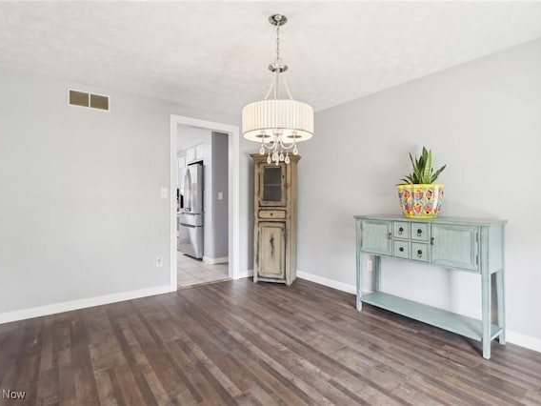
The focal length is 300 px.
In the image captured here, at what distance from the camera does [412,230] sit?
2.58 m

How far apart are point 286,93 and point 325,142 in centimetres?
91

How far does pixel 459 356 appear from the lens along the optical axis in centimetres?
219

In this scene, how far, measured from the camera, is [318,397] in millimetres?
1748

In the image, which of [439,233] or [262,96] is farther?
[262,96]

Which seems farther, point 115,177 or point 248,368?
point 115,177

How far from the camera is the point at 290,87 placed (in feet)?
10.6

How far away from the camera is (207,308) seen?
126 inches

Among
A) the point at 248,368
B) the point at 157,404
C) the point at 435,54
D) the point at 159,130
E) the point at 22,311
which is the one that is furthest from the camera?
the point at 159,130

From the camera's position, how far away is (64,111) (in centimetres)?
311

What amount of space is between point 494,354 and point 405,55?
2453 millimetres

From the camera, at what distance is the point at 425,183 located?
8.54 feet

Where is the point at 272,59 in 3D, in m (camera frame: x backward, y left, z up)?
(-2.58, -0.02, 1.23)

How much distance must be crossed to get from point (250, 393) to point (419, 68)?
296 cm

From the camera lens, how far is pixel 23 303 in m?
2.94

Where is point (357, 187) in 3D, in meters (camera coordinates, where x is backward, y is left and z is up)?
(-3.59, -1.05, 0.19)

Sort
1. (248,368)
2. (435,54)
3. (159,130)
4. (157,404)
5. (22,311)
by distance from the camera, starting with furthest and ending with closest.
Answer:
(159,130)
(22,311)
(435,54)
(248,368)
(157,404)

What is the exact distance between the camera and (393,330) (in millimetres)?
2640

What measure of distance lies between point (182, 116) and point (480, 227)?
133 inches

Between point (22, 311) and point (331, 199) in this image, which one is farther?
point (331, 199)

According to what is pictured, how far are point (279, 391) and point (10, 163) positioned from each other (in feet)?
10.1

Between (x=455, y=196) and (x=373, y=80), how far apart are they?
139cm

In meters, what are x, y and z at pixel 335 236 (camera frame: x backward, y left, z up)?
(-3.87, -0.85, -0.44)
